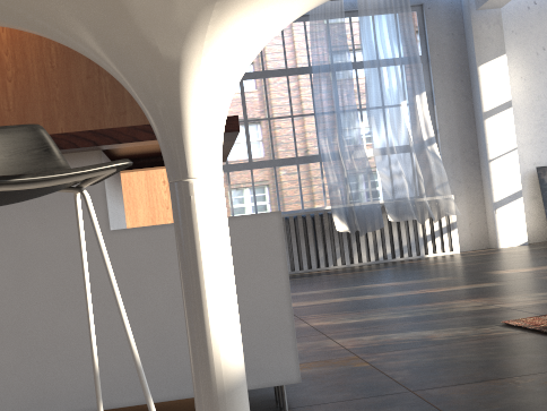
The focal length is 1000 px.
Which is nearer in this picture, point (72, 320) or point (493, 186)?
point (72, 320)

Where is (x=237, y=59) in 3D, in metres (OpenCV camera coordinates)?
(-0.03, -0.13, 0.93)

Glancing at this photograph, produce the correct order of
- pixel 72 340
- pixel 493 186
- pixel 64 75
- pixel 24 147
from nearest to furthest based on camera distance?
pixel 24 147 < pixel 72 340 < pixel 64 75 < pixel 493 186

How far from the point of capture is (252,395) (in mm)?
3717

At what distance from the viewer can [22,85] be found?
5.21 m

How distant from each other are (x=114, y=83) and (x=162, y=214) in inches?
28.4

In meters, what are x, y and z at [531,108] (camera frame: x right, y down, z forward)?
(3.91, -1.47, 15.05)

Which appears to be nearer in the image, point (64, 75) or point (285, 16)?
point (285, 16)

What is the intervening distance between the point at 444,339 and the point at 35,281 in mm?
2245

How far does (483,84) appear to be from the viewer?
14607 millimetres

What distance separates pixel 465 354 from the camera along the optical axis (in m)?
4.09

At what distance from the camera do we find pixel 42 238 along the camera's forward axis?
312 centimetres

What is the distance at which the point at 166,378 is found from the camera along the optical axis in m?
3.14

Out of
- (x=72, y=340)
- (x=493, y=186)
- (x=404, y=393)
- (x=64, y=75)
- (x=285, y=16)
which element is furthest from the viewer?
(x=493, y=186)

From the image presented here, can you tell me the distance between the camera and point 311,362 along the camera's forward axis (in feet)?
14.6

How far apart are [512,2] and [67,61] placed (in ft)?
36.6

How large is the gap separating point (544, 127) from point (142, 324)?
12.8 m

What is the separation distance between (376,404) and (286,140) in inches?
456

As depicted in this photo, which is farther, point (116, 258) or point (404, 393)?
point (404, 393)

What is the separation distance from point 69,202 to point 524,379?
1.61 metres

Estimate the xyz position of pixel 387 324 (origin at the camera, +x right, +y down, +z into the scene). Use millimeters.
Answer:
(651, 680, 5696)

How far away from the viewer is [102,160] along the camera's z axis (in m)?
3.15

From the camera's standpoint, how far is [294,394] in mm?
3624
